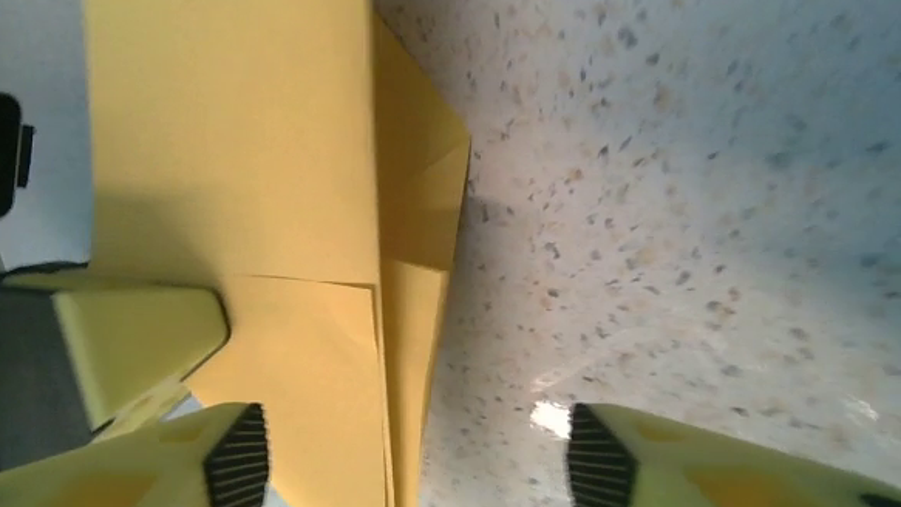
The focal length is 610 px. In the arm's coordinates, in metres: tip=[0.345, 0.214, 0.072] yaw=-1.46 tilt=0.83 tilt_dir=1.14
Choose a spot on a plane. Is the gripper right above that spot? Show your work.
Plane: at (237, 95)
Going straight down, the gripper lands at: (610, 341)
Gap right in the image ~ -0.079 m
Gap up in the image ~ 0.060 m
Image right, in the arm's axes = (cos(yaw), sin(yaw)) = (cos(-1.46), sin(-1.46)) = (0.111, -0.994)
Image up, in the arm's axes = (-sin(yaw), cos(yaw)) = (0.994, 0.111)
Move = gap right * image right + gap up * image up = -0.079 * (0.111, -0.994) + 0.060 * (0.994, 0.111) = (0.051, 0.085) m
New position = tip + move = (0.345, 0.214) + (0.051, 0.085) = (0.396, 0.299) m
Length of the move = sqrt(0.051**2 + 0.085**2) = 0.099 m
Lined up (within 0.02 m)? 0.099 >= 0.02, so no
